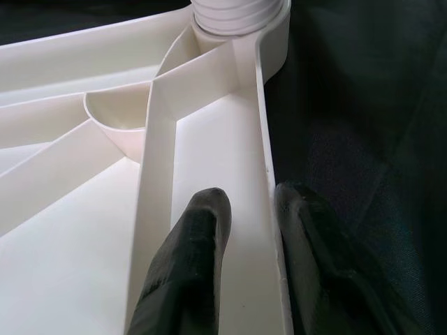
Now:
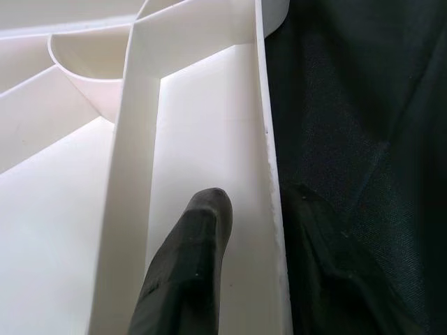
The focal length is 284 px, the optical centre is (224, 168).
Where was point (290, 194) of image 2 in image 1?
on the gripper
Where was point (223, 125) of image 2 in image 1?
[234, 158]
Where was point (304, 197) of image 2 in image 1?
on the gripper
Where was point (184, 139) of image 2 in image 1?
[199, 172]
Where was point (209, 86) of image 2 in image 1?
[219, 122]
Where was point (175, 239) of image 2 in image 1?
on the gripper
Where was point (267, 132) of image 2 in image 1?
[270, 170]
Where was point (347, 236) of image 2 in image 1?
on the gripper
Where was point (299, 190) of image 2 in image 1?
on the gripper
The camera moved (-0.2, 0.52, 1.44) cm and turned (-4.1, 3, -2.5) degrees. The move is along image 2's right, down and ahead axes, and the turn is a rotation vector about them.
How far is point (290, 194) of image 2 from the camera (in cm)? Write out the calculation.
Same point in image 1: it moves with the camera, so can't triangulate
Estimated depth ≈ 8.0 cm
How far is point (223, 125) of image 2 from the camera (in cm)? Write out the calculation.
Same point in image 1: (234, 158)
Lens distortion: small
Corrected for the turn = (234, 158) rotated by (4.1, -3, 2.5) degrees = (220, 138)
Disparity in y = 138 − 125 = 13 px
Pixels from centre = 138 − 168 = -30 px
Depth = (focal length × move down − pixels from centre × move ahead) ÷ disparity = (284 × 0.52 − (-30) × 1.44) ÷ 13 = (147.68 − (-43.2)) ÷ 13 = 190.88 ÷ 13 = 14.7 cm
